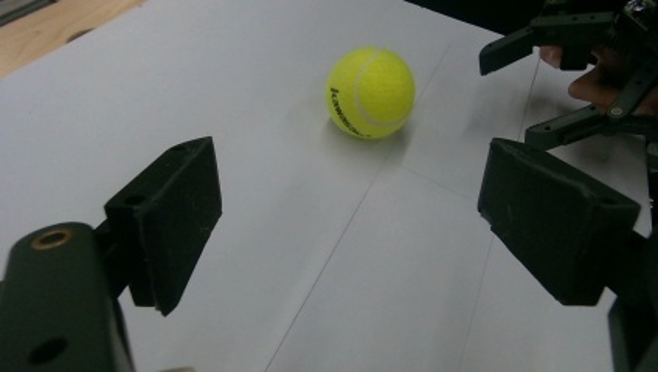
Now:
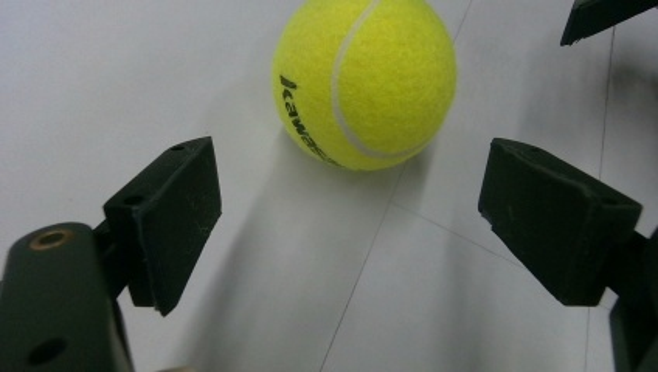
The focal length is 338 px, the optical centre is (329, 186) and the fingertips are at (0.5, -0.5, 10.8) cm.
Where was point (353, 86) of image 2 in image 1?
[364, 89]
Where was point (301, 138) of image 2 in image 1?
[339, 117]
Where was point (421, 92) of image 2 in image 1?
[394, 92]
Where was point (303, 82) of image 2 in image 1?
[341, 89]
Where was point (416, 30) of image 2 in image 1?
[392, 66]
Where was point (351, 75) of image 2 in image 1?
[363, 84]
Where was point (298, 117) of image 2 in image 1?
[338, 105]
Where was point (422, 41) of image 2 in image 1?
[395, 71]
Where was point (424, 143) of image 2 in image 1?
[401, 120]
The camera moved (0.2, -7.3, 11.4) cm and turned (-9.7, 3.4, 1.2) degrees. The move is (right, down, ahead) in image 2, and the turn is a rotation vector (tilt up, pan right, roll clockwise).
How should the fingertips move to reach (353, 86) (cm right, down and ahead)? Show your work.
Match in image 1: (364, 89)
Lens distortion: small
Corrected for the turn = (364, 89) rotated by (9.7, -3.4, -1.2) degrees = (343, 23)
Shift in y = 23 - 86 = -63 px
Pixels from centre = 23 - 186 = -163 px
Depth = (focal length * move down - pixels from centre * move ahead) / shift = (338 * (-7.3) - (-163) * 11.4) / (-63) = (-2467.4 - (-1858.2)) / (-63) = -609.2 / (-63) = 9.7 cm
Right of the camera = (x - centre x) * depth / focal length = (353 - 329) * 9.7 / 338 = 0.7 cm
Down from the camera = (y - centre y) * depth / focal length = (86 - 186) * 9.7 / 338 = -2.9 cm
From the fingertips = (right, down, depth) - fingertips = (0.7, -2.9, 9.7) - (0.5, -0.5, 10.8) = (0.2, -2.4, -1.1) cm
Between the fingers? no
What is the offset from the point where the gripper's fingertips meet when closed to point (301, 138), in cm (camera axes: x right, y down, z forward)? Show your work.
Match in image 1: (339, 117)
Lens distortion: small
Corrected for the turn = (339, 117) rotated by (9.7, -3.4, -1.2) degrees = (317, 55)
Shift in y = 55 - 138 = -83 px
Pixels from centre = 55 - 186 = -131 px
Depth = (focal length * move down - pixels from centre * move ahead) / shift = (338 * (-7.3) - (-131) * 11.4) / (-83) = (-2467.4 - (-1493.4)) / (-83) = -974 / (-83) = 11.7 cm
Right of the camera = (x - centre x) * depth / focal length = (301 - 329) * 11.7 / 338 = -1.0 cm
Down from the camera = (y - centre y) * depth / focal length = (138 - 186) * 11.7 / 338 = -1.7 cm
From the fingertips = (right, down, depth) - fingertips = (-1.0, -1.7, 11.7) - (0.5, -0.5, 10.8) = (-1.5, -1.2, 0.9) cm
Between the fingers? maybe
